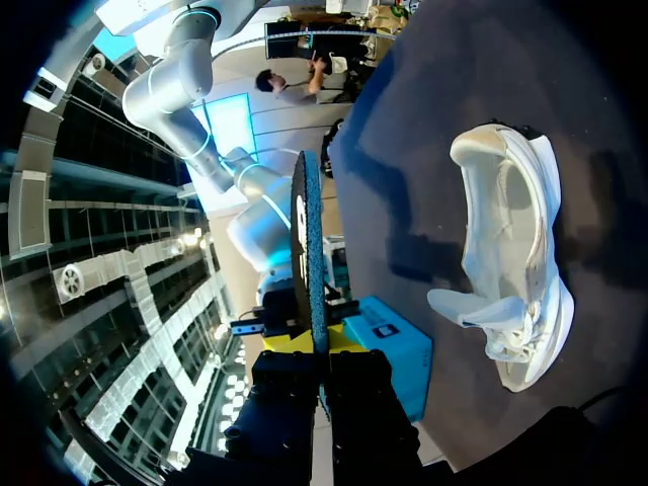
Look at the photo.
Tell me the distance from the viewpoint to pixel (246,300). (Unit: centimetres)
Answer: The camera is 252.2 cm from pixel (246,300).
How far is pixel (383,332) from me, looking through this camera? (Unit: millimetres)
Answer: Estimated at 476 mm.
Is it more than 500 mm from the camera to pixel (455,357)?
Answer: no
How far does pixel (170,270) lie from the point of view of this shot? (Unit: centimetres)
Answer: I'd estimate 476.1 cm.
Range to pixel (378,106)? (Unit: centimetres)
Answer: It's 43.2 cm away.
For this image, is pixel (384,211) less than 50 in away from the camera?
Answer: yes
